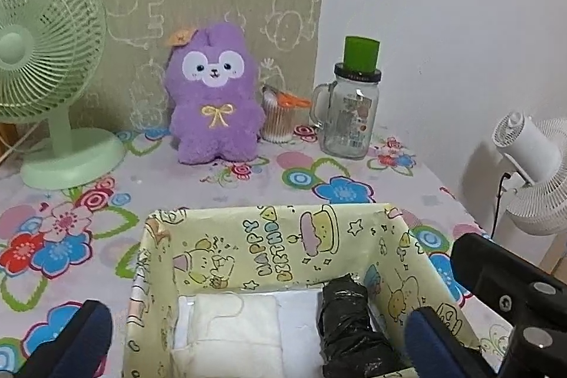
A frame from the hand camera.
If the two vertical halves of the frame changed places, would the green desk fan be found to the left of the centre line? no
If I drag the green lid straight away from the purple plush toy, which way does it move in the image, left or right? right
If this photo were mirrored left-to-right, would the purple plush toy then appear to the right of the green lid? yes
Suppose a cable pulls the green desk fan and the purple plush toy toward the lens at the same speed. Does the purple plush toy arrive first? no
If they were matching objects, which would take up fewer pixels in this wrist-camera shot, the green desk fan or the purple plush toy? the purple plush toy
